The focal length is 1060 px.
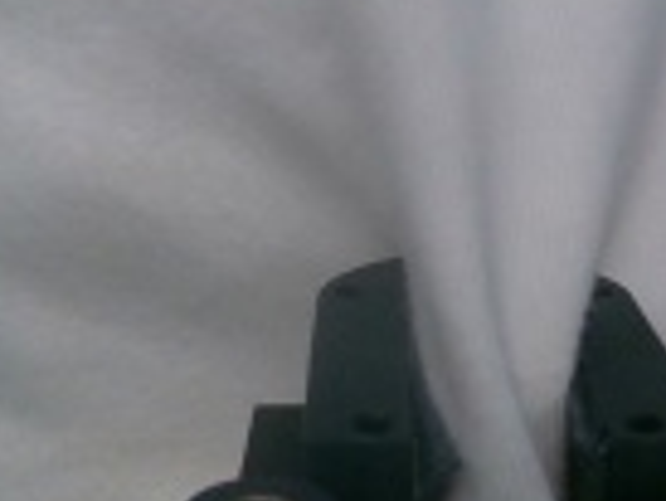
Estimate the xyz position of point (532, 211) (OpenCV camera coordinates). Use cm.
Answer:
(1.8, -0.3, 9.5)

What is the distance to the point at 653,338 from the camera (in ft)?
0.298

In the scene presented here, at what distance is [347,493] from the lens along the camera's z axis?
0.251ft

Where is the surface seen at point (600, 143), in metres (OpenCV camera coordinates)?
(0.025, -0.010, 0.098)

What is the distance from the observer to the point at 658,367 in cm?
8.6

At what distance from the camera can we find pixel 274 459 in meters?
0.083

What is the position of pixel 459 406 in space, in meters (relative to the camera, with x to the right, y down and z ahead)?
(0.011, 0.013, 0.090)

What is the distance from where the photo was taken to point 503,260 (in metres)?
0.094

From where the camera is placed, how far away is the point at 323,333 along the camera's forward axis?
0.092m

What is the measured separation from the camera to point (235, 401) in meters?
0.135

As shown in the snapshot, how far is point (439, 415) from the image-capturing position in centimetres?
9.1

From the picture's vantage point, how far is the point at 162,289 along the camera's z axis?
130 mm
